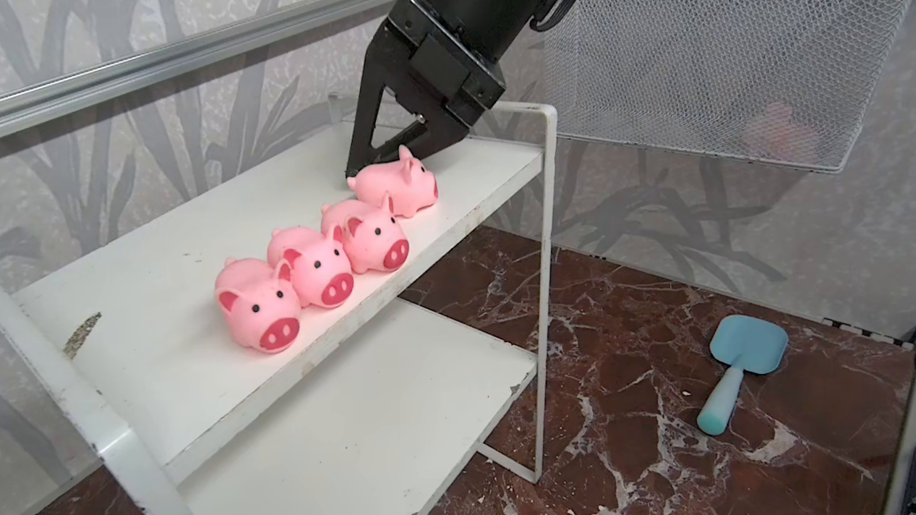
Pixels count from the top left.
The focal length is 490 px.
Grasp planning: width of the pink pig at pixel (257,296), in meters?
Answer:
around 0.033 m
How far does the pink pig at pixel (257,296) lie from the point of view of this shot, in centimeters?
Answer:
around 19.7 cm
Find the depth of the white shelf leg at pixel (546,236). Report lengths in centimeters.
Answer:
around 34.8 cm
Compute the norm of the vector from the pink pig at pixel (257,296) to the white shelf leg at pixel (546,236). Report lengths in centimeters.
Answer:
around 22.8 cm
